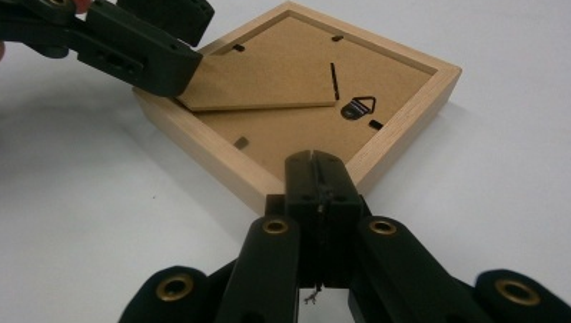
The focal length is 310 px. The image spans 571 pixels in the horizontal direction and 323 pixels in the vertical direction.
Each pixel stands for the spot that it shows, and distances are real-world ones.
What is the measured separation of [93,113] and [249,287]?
0.620 ft

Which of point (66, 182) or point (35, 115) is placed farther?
point (35, 115)

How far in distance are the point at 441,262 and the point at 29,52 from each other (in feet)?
1.044

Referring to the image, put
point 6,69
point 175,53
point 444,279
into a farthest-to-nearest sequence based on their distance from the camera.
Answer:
point 6,69 > point 175,53 > point 444,279

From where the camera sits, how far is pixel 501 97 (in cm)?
18.9

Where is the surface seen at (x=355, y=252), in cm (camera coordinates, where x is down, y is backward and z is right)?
(2.1, -7.3, 1.6)

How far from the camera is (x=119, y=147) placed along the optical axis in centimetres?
17.5

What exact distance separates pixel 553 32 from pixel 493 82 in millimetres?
85

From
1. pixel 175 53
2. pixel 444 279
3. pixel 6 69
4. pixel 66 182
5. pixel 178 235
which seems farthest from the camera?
pixel 6 69

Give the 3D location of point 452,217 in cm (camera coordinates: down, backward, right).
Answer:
(2.6, -14.1, 7.5)

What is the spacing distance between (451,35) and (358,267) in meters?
0.226

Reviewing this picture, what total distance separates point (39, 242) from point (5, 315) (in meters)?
0.031

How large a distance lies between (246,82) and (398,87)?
0.077 meters

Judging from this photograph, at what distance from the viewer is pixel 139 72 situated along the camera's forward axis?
0.121 m

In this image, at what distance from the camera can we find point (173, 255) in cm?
13.4

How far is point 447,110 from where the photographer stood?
0.184 metres

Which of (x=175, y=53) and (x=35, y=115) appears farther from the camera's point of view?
(x=35, y=115)

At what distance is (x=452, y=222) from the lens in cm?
13.9

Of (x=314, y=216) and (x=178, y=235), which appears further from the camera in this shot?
(x=178, y=235)

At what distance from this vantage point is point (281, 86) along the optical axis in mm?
158

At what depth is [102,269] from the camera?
0.132 m

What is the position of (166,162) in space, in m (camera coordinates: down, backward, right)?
(0.000, -0.167, -0.064)

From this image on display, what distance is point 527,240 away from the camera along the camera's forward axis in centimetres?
13.3
